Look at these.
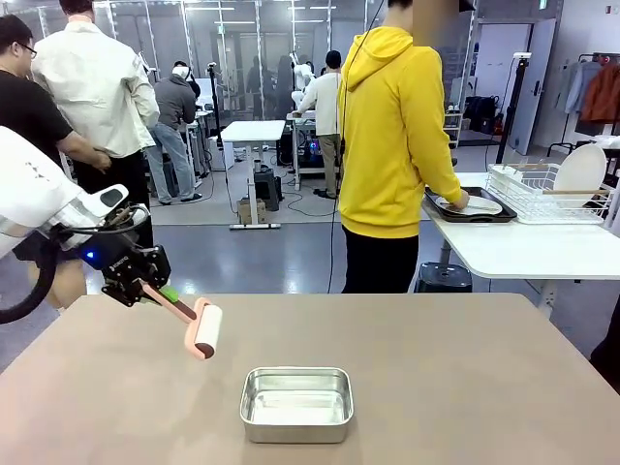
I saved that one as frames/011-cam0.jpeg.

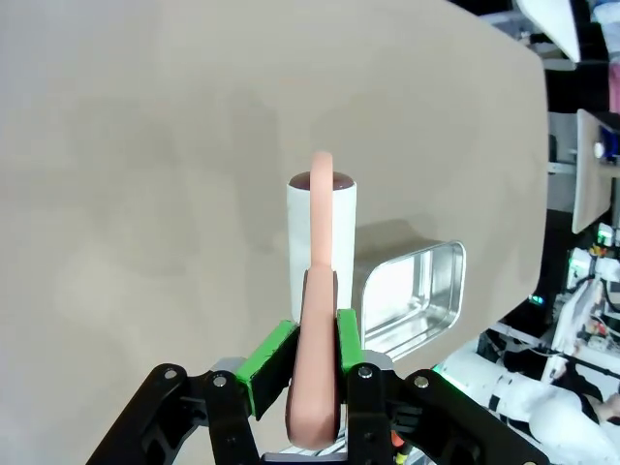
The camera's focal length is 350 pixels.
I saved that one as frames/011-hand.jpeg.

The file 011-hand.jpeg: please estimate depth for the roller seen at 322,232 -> 18.3 centimeters
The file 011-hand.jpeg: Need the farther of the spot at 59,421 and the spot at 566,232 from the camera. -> the spot at 566,232
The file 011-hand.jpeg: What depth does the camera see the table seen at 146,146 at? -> 25.9 centimeters
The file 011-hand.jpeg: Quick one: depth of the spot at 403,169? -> 42.2 centimeters
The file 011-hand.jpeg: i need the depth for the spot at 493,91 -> 52.4 centimeters
